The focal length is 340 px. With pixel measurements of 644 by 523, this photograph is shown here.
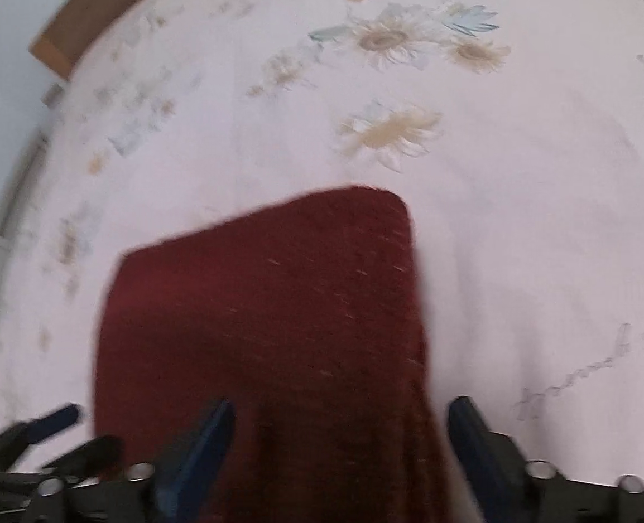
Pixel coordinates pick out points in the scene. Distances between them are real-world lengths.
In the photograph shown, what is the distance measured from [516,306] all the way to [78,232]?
0.615 m

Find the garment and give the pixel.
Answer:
[273,372]

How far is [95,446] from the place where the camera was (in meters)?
0.145

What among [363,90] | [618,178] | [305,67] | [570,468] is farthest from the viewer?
[305,67]

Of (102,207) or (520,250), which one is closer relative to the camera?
(520,250)

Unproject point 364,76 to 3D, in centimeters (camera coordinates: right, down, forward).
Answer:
(3.8, -18.1, 29.8)

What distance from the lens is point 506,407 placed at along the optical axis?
146 millimetres

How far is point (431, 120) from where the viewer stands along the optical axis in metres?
0.239

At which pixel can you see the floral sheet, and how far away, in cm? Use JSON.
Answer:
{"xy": [574, 238], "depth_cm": 16.1}

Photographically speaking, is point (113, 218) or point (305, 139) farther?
point (113, 218)

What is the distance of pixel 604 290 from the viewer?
14.2 centimetres

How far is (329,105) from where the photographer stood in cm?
29.8

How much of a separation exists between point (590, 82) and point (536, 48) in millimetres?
66

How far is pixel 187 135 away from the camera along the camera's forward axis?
40.6 cm

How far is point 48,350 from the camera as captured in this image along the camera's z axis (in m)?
0.393

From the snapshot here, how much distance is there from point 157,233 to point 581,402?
1.269 ft

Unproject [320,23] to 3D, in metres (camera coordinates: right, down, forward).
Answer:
(-0.008, -0.340, 0.402)

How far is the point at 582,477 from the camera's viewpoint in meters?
0.110

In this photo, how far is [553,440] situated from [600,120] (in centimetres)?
22.4
